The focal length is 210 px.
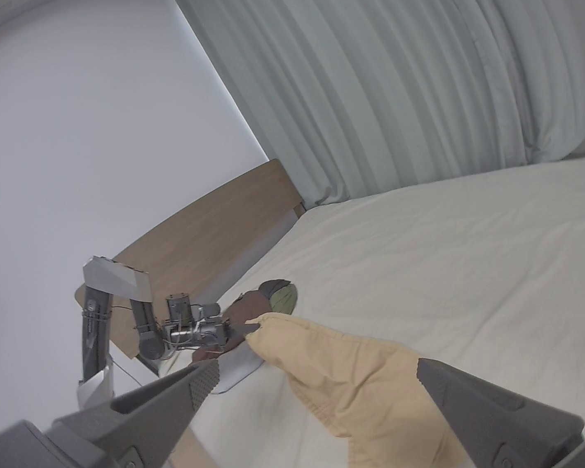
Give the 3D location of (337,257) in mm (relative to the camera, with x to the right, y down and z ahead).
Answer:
(181, 95, 844)

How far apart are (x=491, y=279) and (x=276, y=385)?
1.960 ft

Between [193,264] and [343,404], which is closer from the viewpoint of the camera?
[343,404]

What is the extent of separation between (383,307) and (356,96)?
1.119m

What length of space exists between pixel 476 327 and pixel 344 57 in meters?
1.334

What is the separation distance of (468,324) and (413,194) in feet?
2.809

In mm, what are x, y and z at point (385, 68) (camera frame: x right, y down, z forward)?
(445, -858, 878)

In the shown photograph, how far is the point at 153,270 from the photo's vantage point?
37.03 inches

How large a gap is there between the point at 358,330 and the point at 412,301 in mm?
156

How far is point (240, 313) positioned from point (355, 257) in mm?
482

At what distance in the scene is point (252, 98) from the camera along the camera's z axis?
1.376 meters

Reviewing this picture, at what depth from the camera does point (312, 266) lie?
891mm

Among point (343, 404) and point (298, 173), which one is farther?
point (298, 173)

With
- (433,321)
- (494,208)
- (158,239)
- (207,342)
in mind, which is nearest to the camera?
(433,321)

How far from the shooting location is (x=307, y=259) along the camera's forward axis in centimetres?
96.5

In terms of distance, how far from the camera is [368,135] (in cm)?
114.5

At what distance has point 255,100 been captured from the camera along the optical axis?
1377mm

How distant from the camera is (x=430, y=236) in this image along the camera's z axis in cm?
64.5

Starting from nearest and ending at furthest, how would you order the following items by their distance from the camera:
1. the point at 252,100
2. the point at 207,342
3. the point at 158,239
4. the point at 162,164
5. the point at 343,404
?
the point at 343,404, the point at 207,342, the point at 158,239, the point at 162,164, the point at 252,100

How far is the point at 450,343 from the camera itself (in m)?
0.315

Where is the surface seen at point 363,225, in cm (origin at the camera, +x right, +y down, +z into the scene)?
(33.7, -4.2, 98.4)

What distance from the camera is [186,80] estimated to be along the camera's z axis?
124.5 cm

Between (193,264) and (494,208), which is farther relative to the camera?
(193,264)
